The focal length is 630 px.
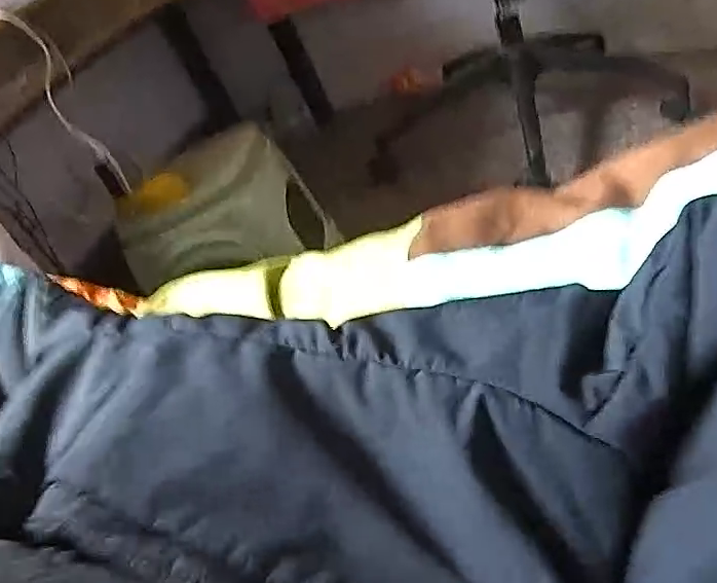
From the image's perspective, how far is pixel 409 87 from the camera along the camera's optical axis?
1.588 metres

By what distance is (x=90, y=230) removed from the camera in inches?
50.31

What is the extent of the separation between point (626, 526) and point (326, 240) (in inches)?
34.90

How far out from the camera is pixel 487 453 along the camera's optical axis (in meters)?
0.137

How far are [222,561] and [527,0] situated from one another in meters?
1.517

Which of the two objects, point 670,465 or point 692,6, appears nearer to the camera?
point 670,465

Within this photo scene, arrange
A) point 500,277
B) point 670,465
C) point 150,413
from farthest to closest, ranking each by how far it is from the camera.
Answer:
point 500,277, point 150,413, point 670,465

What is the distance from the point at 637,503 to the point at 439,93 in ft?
4.008

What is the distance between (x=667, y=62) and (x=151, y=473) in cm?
147.8

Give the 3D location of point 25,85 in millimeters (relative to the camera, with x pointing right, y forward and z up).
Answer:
(-502, 823, 335)

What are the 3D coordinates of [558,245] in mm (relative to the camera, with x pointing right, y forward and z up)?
(74, 232, 19)

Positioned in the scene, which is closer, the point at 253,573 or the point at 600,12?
the point at 253,573

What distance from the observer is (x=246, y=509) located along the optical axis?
0.153 metres

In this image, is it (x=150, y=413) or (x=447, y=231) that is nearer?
(x=150, y=413)

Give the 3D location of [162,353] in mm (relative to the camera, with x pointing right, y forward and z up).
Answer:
(-67, 209, -18)

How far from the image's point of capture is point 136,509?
167 mm

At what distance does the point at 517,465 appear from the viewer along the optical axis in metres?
0.134

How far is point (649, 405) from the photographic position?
0.131 metres

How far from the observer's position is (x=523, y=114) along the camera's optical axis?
3.548 feet

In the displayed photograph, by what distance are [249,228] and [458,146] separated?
601 millimetres

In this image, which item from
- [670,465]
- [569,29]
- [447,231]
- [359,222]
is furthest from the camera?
[569,29]

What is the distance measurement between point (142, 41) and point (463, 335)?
1.639 meters

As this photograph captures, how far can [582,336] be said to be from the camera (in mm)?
152
